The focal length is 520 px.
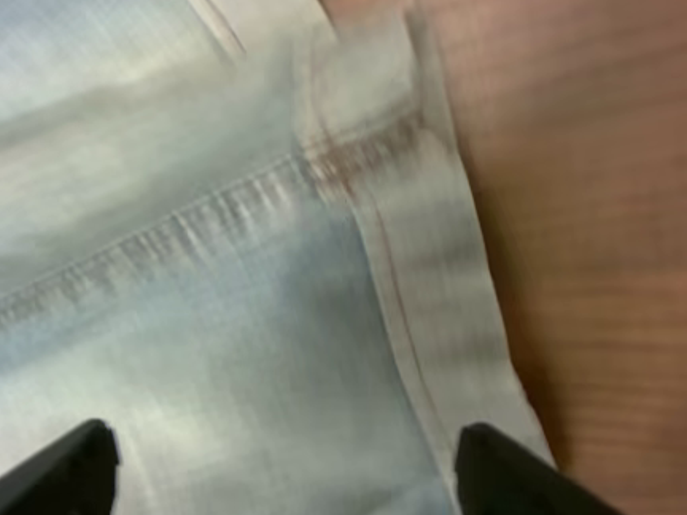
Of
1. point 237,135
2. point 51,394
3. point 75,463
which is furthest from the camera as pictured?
point 51,394

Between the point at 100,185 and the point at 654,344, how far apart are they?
20.0cm

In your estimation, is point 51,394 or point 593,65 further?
point 51,394

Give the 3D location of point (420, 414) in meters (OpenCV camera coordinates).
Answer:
(0.027, 0.057, 0.191)

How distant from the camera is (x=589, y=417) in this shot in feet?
0.592

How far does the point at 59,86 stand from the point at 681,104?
206 mm

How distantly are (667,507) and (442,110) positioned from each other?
15.1cm

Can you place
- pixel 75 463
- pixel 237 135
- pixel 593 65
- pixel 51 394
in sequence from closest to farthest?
pixel 75 463, pixel 593 65, pixel 237 135, pixel 51 394

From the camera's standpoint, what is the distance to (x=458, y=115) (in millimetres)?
166

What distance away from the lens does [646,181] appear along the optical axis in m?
0.162

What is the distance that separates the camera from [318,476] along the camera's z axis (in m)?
0.204

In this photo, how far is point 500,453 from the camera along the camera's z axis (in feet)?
0.263

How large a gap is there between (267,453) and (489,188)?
0.433 ft

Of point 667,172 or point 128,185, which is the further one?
point 128,185

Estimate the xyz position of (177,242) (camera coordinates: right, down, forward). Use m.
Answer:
(-0.064, -0.006, 0.192)

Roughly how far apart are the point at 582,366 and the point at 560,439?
0.028 meters

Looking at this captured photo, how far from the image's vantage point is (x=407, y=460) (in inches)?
7.70

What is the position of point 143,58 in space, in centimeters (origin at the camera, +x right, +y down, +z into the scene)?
(-7.2, -7.2, 17.8)

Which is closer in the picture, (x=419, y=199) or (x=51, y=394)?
(x=419, y=199)

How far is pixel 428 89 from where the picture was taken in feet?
0.544

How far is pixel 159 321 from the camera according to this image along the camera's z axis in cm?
20.1

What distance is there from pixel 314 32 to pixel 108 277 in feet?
0.402

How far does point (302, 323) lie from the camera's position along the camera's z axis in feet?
0.625
